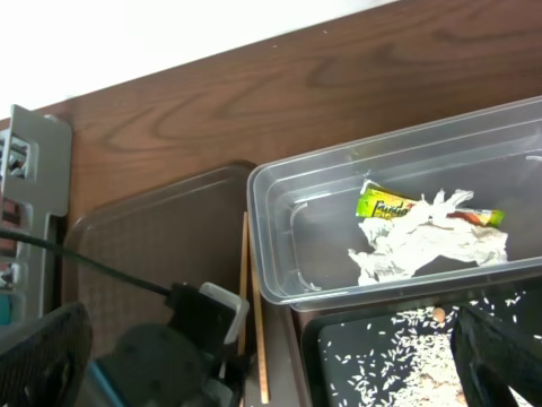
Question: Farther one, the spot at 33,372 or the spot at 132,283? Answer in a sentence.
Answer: Looking at the spot at 33,372 and the spot at 132,283, the one further back is the spot at 132,283.

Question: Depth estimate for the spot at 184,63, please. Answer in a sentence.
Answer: The estimated depth of the spot at 184,63 from the camera is 22.3 inches.

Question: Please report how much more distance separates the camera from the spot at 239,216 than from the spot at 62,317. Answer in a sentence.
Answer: Subtracting the depth of the spot at 62,317 from that of the spot at 239,216 gives 14.5 inches.

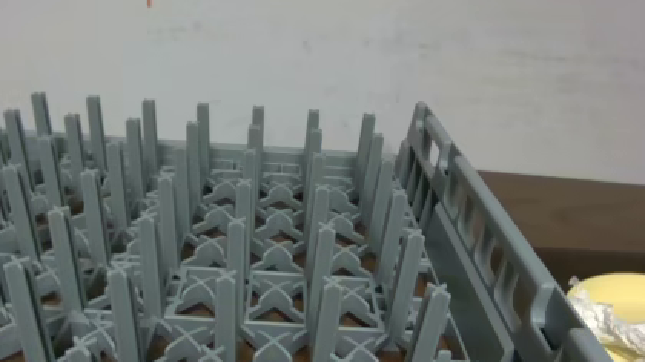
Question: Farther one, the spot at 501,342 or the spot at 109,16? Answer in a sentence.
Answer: Looking at the spot at 501,342 and the spot at 109,16, the one further back is the spot at 109,16.

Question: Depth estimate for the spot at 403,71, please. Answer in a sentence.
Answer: The estimated depth of the spot at 403,71 from the camera is 23.2 inches.

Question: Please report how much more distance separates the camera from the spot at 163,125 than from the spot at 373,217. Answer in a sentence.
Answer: Subtracting the depth of the spot at 373,217 from that of the spot at 163,125 gives 7.5 inches.

